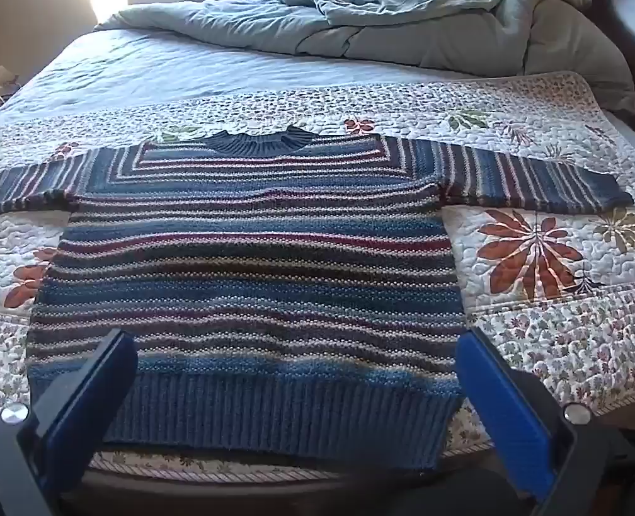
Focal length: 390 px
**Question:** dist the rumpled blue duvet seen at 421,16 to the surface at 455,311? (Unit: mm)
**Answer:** Somewhere around 822 millimeters.

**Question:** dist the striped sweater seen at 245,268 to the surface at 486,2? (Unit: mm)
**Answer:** Somewhere around 926 millimeters.

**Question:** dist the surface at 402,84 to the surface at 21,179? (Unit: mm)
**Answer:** Somewhere around 856 millimeters.

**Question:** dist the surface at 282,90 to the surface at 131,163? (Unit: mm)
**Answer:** Somewhere around 427 millimeters.

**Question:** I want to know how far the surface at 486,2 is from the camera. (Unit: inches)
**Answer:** Depth: 30.8 inches.

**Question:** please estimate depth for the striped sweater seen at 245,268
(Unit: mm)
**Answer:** The camera is 433 millimeters from the striped sweater seen at 245,268.

